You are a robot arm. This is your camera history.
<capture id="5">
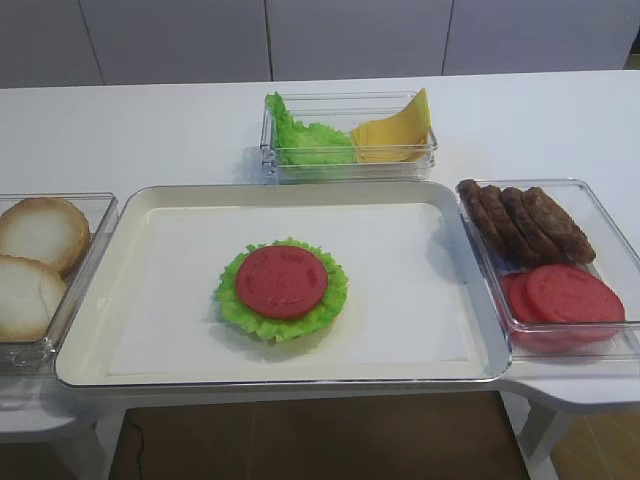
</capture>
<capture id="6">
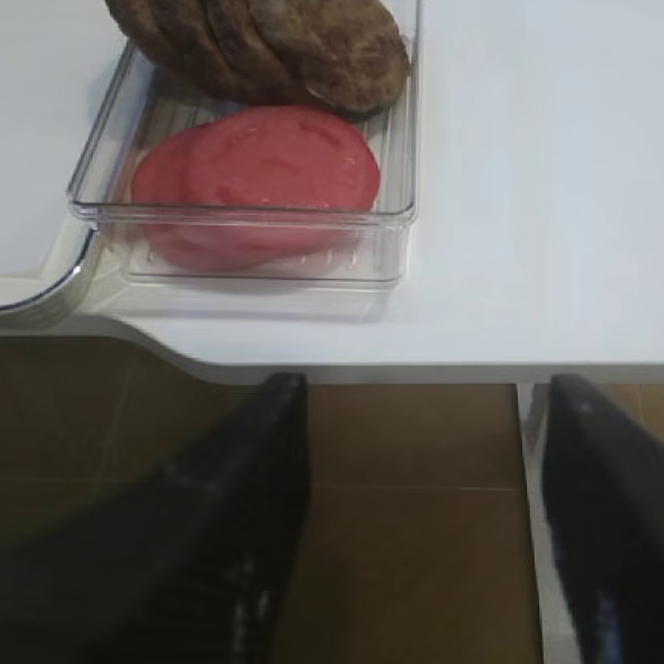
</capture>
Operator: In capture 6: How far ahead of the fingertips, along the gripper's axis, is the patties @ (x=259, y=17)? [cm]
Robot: 25.0 centimetres.
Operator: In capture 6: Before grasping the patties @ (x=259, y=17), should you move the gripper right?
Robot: No.
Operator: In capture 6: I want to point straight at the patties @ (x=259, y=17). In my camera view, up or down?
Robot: Up.
